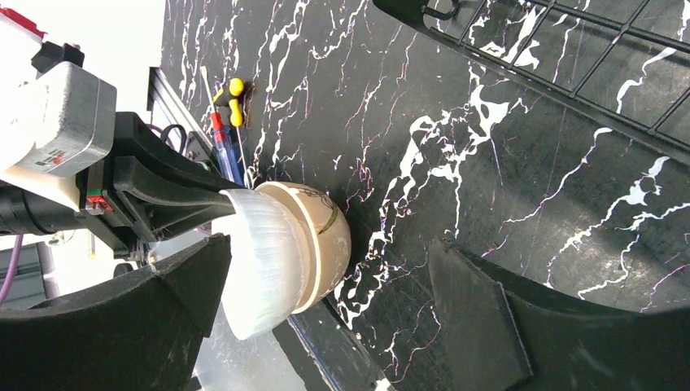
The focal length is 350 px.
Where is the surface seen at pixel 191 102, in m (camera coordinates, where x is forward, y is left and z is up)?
(0.572, 0.251, 0.158)

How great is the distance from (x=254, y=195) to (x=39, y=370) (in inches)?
8.17

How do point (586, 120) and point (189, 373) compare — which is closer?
point (189, 373)

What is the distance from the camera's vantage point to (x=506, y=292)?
0.083m

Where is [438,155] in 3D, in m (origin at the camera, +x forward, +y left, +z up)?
(0.255, -0.068, 0.032)

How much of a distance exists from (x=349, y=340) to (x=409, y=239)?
5.58 inches

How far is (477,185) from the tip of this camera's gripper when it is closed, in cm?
13.3

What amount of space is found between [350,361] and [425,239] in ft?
0.561

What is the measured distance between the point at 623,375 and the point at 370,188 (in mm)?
260

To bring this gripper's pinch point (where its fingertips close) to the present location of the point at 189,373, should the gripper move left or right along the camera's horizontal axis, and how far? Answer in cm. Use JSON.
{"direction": "left", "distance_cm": 4.1}

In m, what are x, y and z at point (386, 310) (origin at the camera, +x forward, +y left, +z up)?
(0.312, -0.036, -0.099)

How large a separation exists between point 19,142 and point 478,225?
9.92 inches

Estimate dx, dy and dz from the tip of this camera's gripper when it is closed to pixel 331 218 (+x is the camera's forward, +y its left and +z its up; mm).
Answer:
(139, 4, 2)

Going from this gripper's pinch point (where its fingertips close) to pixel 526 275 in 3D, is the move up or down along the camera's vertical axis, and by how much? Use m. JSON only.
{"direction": "down", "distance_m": 0.031}

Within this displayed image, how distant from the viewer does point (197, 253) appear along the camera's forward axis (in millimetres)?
116

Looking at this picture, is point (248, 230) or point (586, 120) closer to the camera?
point (586, 120)

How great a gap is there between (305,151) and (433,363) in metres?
0.230

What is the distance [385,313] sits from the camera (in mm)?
313

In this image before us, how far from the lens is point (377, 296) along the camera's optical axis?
1.042 feet

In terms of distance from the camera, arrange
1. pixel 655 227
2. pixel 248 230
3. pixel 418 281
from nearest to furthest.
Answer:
pixel 655 227 → pixel 248 230 → pixel 418 281

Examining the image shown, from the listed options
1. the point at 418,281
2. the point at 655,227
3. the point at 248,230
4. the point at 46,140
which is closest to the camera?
the point at 46,140

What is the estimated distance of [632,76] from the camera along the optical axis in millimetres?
171

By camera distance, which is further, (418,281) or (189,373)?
(418,281)

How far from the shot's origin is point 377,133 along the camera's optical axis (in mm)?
294

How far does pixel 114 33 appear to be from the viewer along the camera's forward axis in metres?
0.608

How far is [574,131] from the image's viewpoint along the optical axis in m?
0.192

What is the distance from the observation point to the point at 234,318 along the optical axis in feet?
0.859
